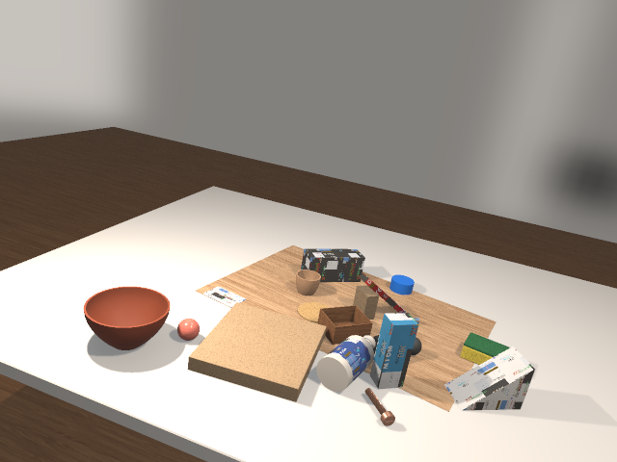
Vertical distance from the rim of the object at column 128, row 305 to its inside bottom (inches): 2.9
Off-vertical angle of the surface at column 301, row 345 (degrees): 90
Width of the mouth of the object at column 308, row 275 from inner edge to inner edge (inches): 2.2
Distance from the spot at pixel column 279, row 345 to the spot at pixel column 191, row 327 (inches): 6.7
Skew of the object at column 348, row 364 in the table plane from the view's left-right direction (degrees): 56
